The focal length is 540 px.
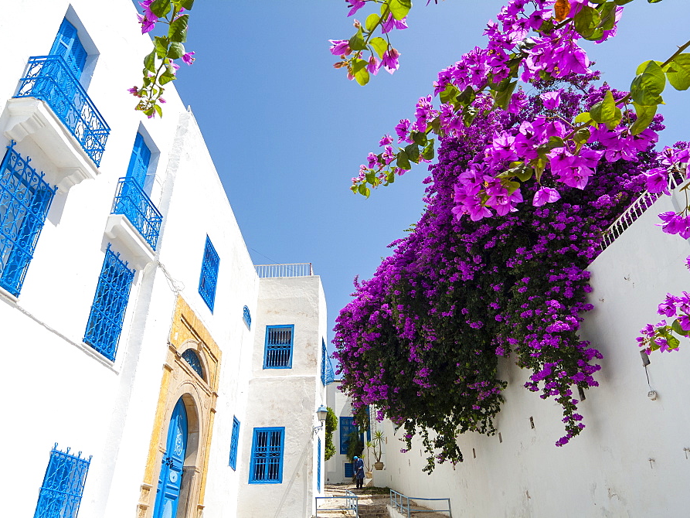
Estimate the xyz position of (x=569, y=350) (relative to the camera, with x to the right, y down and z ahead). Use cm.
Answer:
(254, 104, 615)

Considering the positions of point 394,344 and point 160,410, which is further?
point 394,344

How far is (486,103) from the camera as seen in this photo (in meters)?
2.46

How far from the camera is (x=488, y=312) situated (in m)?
7.55

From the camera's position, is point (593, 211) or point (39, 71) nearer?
point (39, 71)

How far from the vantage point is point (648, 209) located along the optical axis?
5503mm

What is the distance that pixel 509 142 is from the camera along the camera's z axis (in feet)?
5.31

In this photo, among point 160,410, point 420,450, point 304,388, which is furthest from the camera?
point 420,450

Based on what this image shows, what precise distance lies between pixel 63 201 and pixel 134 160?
182 centimetres

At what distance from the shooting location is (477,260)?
741cm

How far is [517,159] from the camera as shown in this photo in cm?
165

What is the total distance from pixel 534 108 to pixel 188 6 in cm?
722

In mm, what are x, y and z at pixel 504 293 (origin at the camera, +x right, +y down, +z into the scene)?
(2165, 466, 7339)

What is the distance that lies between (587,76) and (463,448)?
24.2 ft

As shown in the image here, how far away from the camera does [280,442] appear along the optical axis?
37.4 ft

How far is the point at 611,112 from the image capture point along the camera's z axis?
4.52ft

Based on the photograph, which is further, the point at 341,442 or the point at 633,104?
the point at 341,442

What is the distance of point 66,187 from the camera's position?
5.20 meters

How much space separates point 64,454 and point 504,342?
5370 millimetres

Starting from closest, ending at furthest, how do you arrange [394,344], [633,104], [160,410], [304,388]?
1. [633,104]
2. [160,410]
3. [394,344]
4. [304,388]

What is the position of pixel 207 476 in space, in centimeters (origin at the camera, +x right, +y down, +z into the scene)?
(-217, 343, 844)

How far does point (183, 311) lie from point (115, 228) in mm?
1959

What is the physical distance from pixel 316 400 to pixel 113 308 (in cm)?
674
